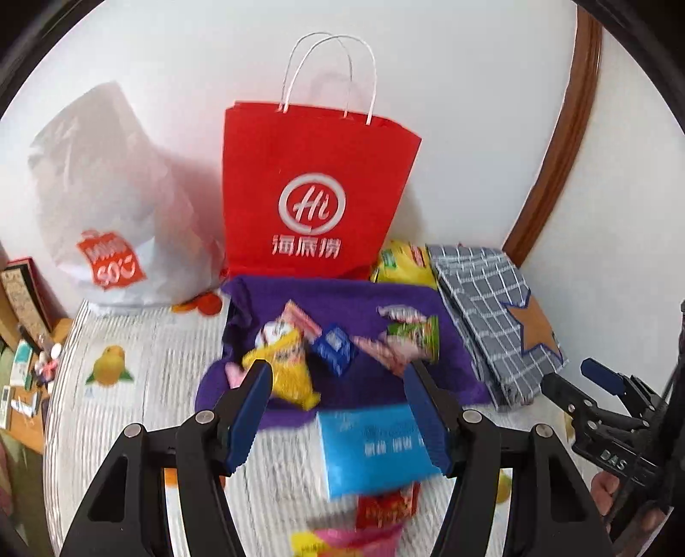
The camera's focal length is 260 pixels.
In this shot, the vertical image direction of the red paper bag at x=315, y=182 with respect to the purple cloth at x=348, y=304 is up.
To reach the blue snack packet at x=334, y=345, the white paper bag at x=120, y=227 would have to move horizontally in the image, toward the right.
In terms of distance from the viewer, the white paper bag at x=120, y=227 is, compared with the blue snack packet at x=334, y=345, closer.
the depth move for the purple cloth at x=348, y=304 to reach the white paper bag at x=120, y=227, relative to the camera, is closer
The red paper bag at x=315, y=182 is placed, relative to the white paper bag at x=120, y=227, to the right in this shot.
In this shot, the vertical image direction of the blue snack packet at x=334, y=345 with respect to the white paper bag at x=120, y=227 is down.
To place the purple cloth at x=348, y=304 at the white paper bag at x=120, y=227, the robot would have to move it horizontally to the left in the image.
